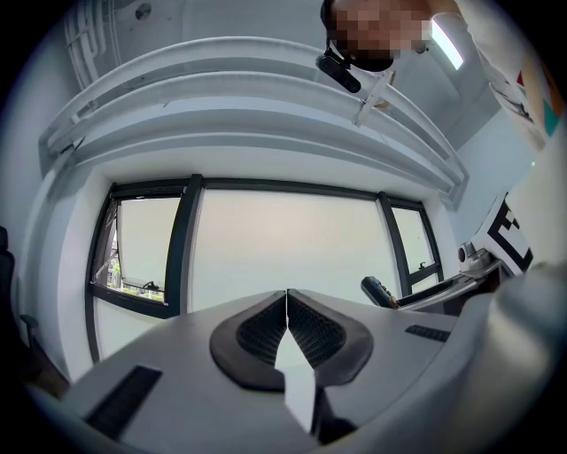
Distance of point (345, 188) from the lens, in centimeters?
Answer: 111.2 centimeters.
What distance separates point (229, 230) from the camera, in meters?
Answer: 0.828 meters.
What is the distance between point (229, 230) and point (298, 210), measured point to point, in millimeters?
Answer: 506 millimeters.
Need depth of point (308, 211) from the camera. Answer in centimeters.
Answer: 101.1 centimeters.
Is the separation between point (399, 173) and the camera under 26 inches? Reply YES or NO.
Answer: NO.
